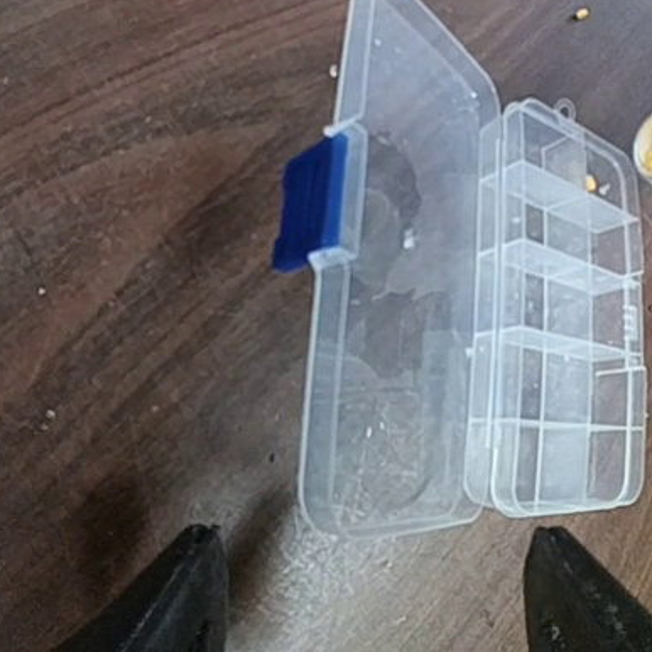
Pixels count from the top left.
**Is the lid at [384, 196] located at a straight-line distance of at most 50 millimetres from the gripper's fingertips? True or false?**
False

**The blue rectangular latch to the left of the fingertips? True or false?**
True

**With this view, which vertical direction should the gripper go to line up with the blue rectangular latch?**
up

